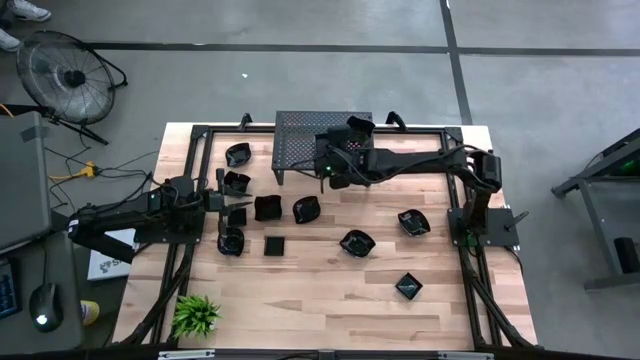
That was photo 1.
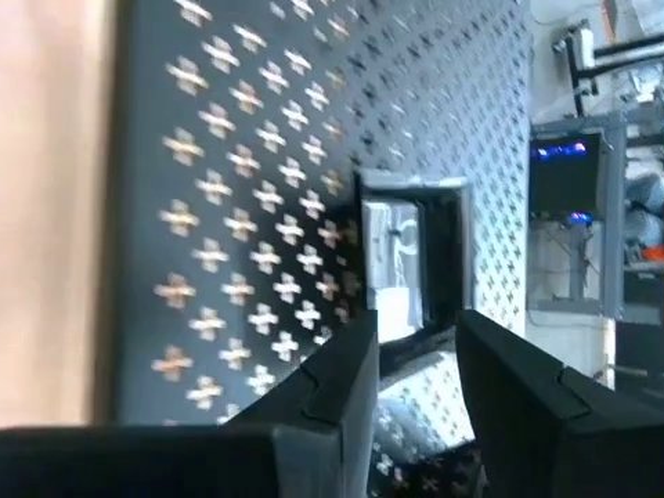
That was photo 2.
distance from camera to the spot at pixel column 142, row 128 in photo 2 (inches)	3.8
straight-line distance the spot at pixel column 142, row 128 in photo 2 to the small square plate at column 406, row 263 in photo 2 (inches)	3.6
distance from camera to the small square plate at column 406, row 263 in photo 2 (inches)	6.0
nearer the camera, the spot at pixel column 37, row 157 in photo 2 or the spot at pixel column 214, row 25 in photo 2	spot at pixel column 214, row 25 in photo 2
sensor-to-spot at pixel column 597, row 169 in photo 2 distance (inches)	86.1
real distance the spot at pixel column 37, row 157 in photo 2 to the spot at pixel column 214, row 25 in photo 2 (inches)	5.2
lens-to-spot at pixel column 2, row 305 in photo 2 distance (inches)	7.5
